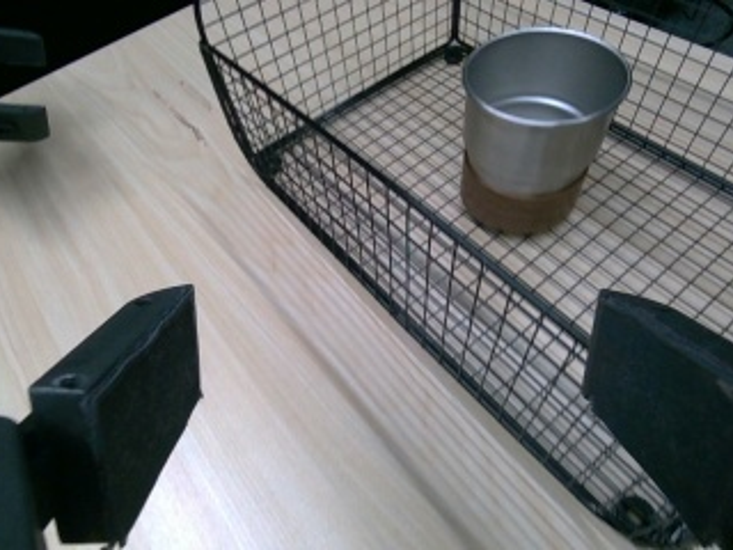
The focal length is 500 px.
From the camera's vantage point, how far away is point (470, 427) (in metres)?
0.245

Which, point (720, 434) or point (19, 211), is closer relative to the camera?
point (720, 434)

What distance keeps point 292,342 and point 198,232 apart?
11.1 cm

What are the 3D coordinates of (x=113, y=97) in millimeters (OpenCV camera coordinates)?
(-227, -160, 434)

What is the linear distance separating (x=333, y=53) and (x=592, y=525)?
1.295 feet

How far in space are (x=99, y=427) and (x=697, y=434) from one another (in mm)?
81

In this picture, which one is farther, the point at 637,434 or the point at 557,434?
the point at 557,434

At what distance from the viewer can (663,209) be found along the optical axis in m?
0.307

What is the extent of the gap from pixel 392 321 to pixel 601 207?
0.149 meters

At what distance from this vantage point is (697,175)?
1.043 ft

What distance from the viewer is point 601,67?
0.859ft

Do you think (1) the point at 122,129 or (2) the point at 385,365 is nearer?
(2) the point at 385,365

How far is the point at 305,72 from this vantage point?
0.426m

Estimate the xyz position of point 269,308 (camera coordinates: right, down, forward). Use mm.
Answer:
(-58, 20, 293)

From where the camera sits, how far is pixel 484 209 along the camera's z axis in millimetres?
294

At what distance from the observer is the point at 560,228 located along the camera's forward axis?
306 mm

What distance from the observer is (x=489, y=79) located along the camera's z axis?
11.28 inches

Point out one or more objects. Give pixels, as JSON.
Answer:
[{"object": "brown band", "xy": [523, 207]}]
